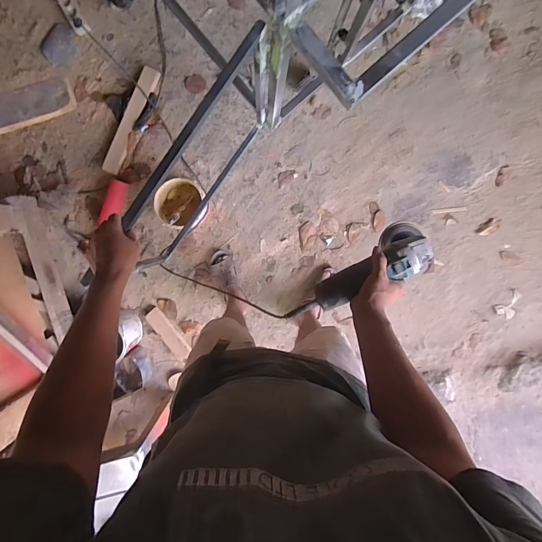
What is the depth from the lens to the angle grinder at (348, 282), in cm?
73.0
